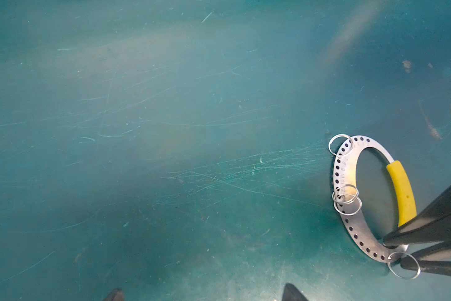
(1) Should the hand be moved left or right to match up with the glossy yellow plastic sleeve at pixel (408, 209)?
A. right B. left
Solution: A
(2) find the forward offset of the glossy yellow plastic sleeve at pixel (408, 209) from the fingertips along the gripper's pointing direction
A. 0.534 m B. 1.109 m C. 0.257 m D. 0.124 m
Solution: D
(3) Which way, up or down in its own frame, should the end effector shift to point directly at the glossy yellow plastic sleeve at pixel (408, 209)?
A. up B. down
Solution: B
